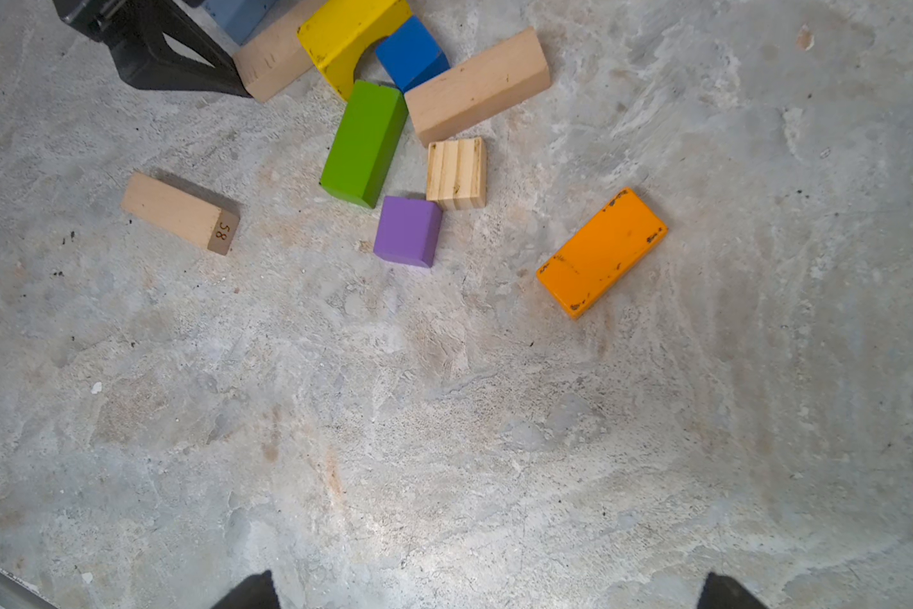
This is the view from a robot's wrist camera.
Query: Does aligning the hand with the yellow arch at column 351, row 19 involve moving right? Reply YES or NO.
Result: NO
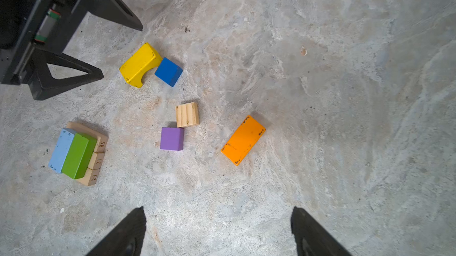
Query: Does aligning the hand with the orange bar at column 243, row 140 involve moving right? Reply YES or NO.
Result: YES
